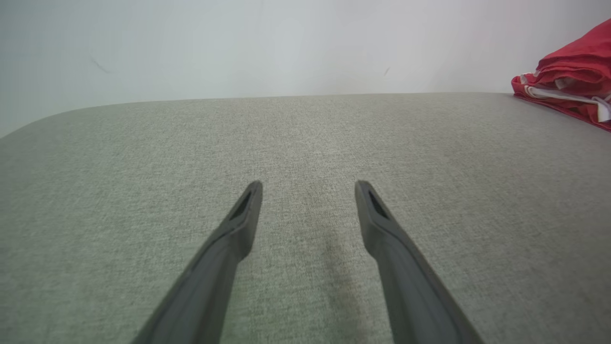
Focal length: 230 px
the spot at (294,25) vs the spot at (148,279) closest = the spot at (148,279)
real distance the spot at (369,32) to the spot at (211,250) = 19.6 inches
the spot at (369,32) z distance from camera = 17.5 inches
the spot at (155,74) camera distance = 16.2 inches
